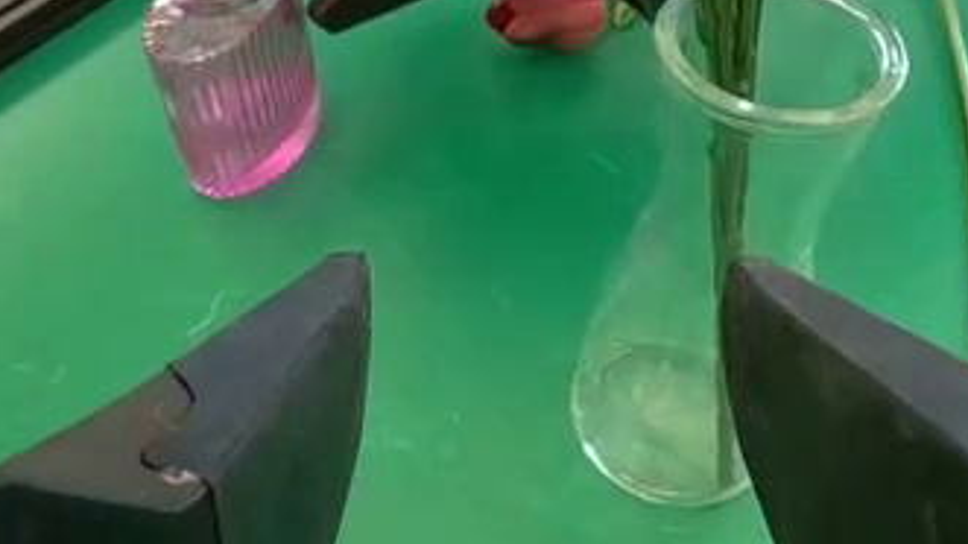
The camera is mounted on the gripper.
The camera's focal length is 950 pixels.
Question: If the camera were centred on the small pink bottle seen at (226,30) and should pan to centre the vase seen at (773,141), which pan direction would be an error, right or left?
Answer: Left

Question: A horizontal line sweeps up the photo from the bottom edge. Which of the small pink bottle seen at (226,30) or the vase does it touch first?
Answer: The vase

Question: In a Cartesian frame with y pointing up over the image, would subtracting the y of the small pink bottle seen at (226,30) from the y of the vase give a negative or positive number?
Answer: Negative

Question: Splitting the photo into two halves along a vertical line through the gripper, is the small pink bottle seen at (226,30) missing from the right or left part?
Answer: Right

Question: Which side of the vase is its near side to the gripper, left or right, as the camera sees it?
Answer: Left

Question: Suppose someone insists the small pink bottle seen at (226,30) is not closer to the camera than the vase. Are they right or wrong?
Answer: Right

